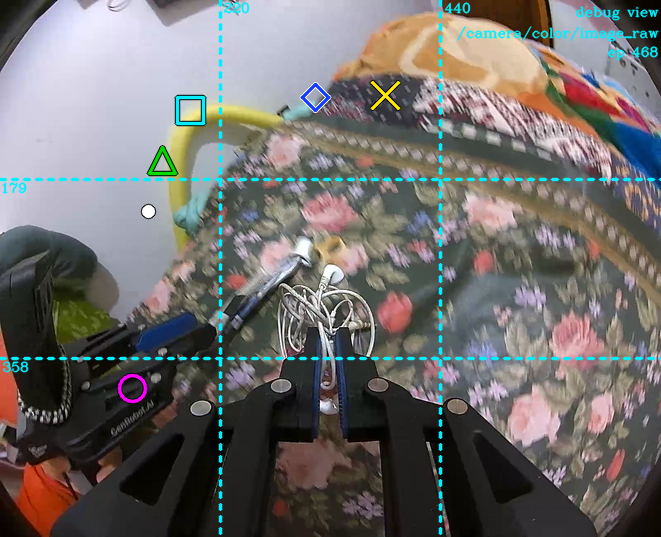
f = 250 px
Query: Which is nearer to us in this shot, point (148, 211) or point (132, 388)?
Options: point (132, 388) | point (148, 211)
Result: point (132, 388)
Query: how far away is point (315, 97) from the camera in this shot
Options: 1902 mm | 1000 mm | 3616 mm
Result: 1000 mm
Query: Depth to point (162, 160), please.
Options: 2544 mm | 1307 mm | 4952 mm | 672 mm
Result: 672 mm
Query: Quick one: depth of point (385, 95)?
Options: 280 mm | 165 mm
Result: 280 mm
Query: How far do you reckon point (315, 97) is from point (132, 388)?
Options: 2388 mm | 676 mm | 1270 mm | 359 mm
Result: 1270 mm
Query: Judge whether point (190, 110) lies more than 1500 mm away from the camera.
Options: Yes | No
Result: No
